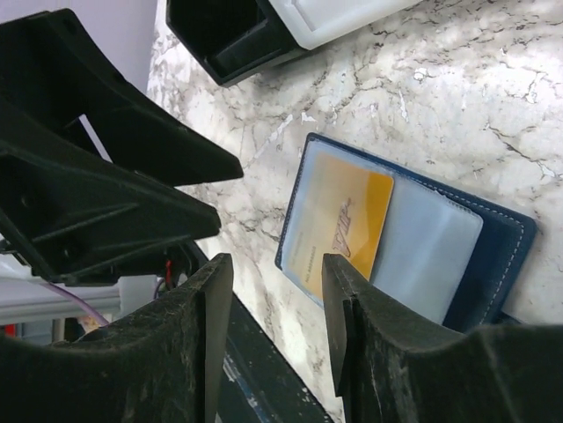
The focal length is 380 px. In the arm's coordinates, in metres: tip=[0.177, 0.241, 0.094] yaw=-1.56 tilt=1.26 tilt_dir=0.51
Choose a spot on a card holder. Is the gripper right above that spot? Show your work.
Card holder: pixel (506, 235)
Where the gripper would land: (398, 259)
Offset right in the image ≈ 0.051 m
Offset up in the image ≈ 0.009 m
Image right, in the arm's axes = (cos(yaw), sin(yaw)) = (cos(-1.56), sin(-1.56)) = (0.011, -1.000)
Image up, in the arm's axes = (-sin(yaw), cos(yaw)) = (1.000, 0.011)
Move = offset right · image right + offset up · image up = 0.051 · (0.011, -1.000) + 0.009 · (1.000, 0.011) = (0.010, -0.051) m
Goal = tip + move = (0.177, 0.241) + (0.010, -0.051) = (0.187, 0.190) m
Length of the move = √(0.010² + (-0.051)²) = 0.052 m
Lined up (within 0.02 m)? 0.052 ≥ 0.02, so no
